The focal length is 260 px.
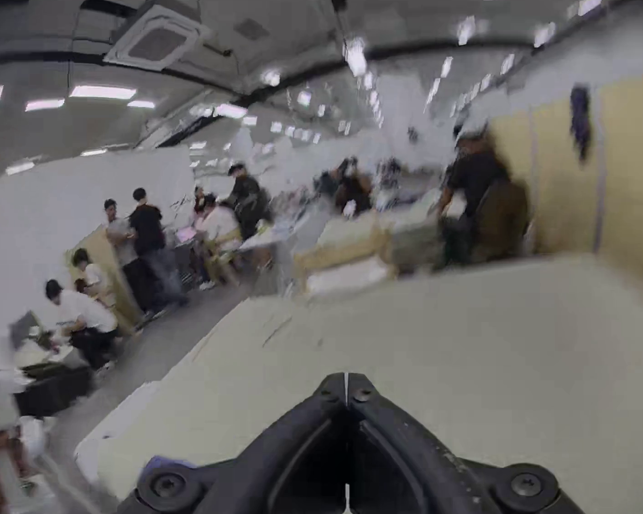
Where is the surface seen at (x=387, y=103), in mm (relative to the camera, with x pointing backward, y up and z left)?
(-4995, 3433, -1387)

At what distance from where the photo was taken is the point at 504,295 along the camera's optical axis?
2.848 ft

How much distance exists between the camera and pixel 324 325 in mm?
1050

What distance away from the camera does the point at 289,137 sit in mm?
5803

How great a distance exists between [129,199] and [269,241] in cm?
459.5

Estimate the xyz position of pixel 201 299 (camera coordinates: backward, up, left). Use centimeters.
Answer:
(-342.8, -58.7, 172.5)

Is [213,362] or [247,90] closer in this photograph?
[213,362]

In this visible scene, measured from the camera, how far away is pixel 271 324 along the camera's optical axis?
45.89 inches

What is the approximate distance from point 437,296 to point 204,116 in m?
7.27

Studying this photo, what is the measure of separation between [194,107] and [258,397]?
24.715 ft

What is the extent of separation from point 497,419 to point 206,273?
3.75 m

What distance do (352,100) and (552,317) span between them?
595.0cm

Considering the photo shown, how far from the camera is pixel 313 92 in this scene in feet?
17.58

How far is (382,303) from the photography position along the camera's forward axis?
111.0cm

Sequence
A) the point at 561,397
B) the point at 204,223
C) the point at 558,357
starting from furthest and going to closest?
the point at 204,223
the point at 558,357
the point at 561,397

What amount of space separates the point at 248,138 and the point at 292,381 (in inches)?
256.60

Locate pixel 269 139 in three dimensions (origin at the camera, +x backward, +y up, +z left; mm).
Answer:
(-5926, 2889, 1329)

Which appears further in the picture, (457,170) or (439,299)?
(457,170)

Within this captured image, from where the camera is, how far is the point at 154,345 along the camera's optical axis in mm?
2374

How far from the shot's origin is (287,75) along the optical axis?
530.3 cm

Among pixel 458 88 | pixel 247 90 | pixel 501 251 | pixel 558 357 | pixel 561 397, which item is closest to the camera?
pixel 561 397

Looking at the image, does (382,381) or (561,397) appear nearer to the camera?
(561,397)

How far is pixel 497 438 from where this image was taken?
371 mm
